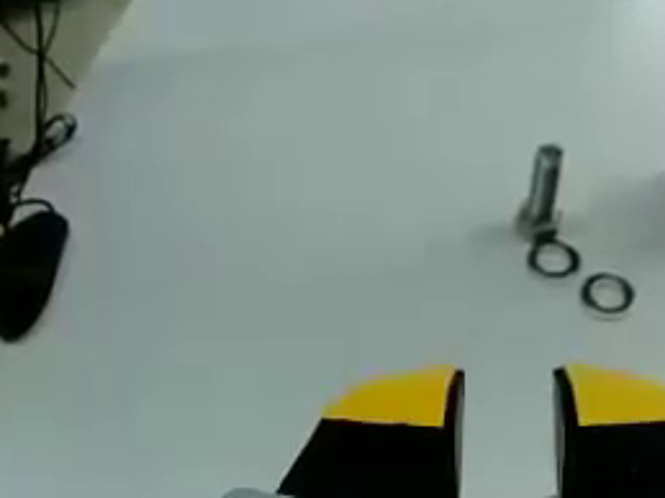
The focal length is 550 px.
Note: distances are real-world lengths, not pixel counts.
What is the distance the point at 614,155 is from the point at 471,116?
0.432ft

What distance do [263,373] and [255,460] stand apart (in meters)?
0.055

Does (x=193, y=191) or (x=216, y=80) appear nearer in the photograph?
(x=193, y=191)

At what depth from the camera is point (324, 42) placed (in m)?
0.580

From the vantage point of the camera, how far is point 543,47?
52.9 centimetres

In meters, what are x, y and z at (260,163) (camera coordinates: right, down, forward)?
(-0.061, -0.068, 0.447)

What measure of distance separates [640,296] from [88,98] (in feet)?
1.859

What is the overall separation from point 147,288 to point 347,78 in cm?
28.8

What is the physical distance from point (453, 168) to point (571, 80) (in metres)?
0.182

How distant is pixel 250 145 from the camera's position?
0.464m

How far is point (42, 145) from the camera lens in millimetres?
499

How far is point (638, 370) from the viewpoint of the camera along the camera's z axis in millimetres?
276

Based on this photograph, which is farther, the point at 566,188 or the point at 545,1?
the point at 545,1

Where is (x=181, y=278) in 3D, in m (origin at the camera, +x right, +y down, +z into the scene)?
(-0.107, 0.024, 0.373)

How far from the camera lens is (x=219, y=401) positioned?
0.308 meters

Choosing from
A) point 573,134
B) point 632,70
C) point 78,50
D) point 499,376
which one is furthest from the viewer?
point 78,50

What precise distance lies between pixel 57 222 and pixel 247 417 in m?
0.233

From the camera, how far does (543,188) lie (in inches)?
13.01

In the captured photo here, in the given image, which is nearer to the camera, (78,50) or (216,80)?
(216,80)

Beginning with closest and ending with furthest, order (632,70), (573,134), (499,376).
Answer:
(499,376)
(573,134)
(632,70)

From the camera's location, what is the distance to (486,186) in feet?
1.302

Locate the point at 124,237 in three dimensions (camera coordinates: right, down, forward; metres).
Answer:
(-0.164, -0.001, 0.406)

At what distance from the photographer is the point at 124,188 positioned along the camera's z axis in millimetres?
444
